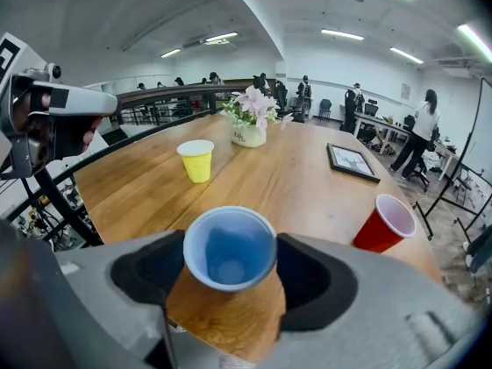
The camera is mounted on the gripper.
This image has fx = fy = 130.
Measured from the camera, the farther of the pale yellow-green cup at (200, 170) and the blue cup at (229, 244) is the pale yellow-green cup.
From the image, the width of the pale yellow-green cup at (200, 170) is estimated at 0.056 meters.
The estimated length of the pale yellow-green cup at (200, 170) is 0.096 meters.
